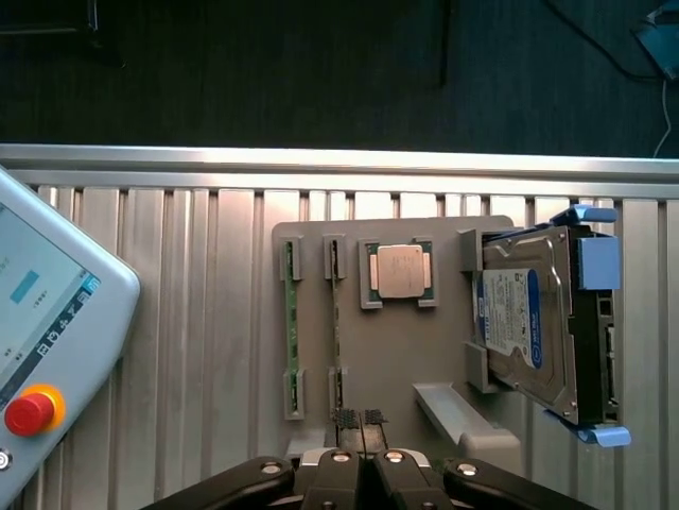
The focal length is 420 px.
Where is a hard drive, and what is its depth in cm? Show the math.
Location: (545, 282)
Opposite edges: (544, 406), (547, 226)
Apparent size = sqrt((547 - 544)**2 + (406 - 226)**2) = 180 px
Physical size ~ 10.3 cm
Depth = focal length * physical size / apparent size = 420 * 10.3 / 180 = 24.0 cm
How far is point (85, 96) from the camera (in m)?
1.208
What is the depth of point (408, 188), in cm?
36.9
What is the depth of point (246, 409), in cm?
35.8
